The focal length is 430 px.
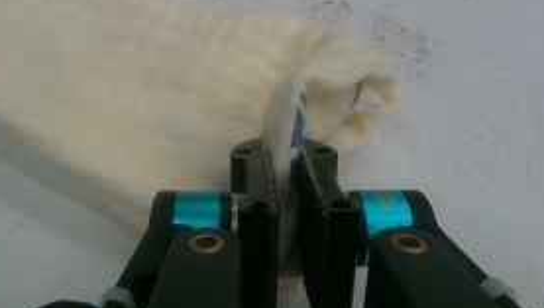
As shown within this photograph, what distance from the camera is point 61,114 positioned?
0.390 feet

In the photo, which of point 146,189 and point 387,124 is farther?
point 387,124

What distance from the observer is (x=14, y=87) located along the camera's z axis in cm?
12.7

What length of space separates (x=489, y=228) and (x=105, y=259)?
99 mm

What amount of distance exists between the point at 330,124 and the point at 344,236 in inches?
1.66

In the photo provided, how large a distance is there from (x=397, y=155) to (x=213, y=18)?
0.070 meters

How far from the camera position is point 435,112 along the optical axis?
0.132 metres

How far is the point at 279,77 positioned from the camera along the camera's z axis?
121 mm

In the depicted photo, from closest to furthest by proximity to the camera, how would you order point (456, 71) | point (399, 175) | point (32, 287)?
point (32, 287), point (399, 175), point (456, 71)

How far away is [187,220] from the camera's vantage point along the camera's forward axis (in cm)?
7.7

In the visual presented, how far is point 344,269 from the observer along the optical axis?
77 millimetres

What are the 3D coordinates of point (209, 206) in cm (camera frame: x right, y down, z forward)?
(-1.2, 1.0, 7.9)

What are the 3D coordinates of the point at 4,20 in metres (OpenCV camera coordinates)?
(-0.093, -0.047, 0.140)

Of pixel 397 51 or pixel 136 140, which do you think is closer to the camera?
pixel 136 140

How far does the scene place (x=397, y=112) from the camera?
0.431ft

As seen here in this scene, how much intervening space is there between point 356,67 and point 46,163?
0.298 ft

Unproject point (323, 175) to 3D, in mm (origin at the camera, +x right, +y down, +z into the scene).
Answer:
(10, 4, 85)

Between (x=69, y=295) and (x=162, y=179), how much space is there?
0.036m

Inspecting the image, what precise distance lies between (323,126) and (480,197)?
0.155ft

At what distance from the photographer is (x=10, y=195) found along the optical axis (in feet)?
0.366

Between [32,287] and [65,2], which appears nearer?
[32,287]

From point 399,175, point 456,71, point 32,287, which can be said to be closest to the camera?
point 32,287

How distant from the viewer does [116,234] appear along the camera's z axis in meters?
0.107
